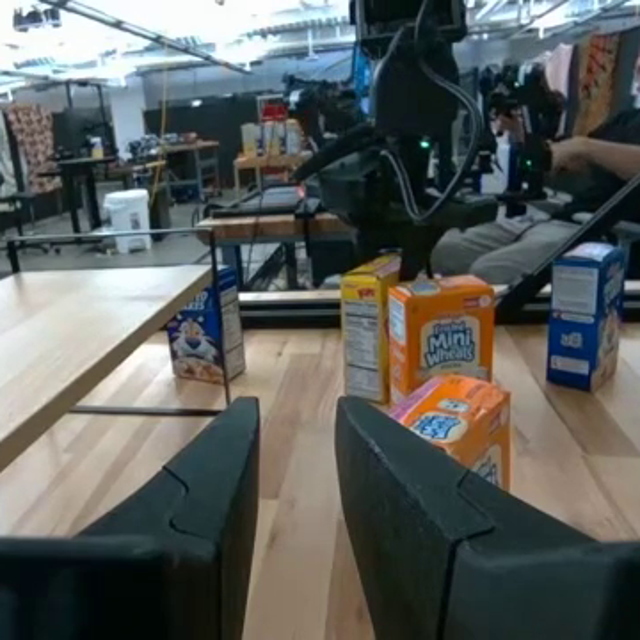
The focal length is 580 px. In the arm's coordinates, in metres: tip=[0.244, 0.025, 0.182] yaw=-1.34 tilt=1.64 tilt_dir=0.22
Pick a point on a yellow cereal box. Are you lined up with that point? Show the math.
Yellow cereal box: at (367, 283)
Going straight down, the gripper lands: below the picture
Error right in the picture ≈ 0.083 m
Error up in the picture ≈ 0.388 m
Picture right, in the arm's axes = (cos(yaw), sin(yaw)) = (cos(-1.34), sin(-1.34)) = (0.229, -0.973)
Picture up, in the arm's axes = (-sin(yaw), cos(yaw)) = (0.973, 0.229)
Move = error right × picture right + error up × picture up = 0.083 × (0.229, -0.973) + 0.388 × (0.973, 0.229) = (0.397, 0.008) m
Goal = tip + move = (0.244, 0.025) + (0.397, 0.008) = (0.641, 0.033) m
Distance to move = √(0.397² + 0.008²) = 0.397 m
Lined up (within 0.02 m)? 0.397 ≥ 0.02, so no
